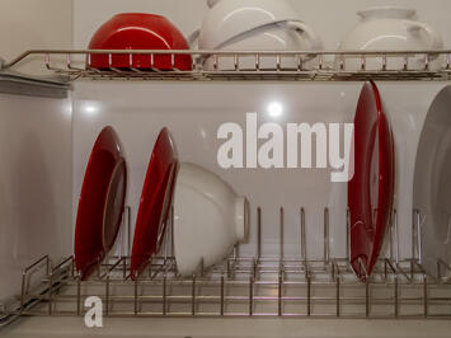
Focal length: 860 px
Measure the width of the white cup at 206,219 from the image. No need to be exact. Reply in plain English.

roughly 5 inches

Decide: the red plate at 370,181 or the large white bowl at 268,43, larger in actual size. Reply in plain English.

The red plate.

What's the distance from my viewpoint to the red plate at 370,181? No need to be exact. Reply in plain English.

47 inches from the camera.

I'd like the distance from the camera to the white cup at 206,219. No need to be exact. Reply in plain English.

44 inches.

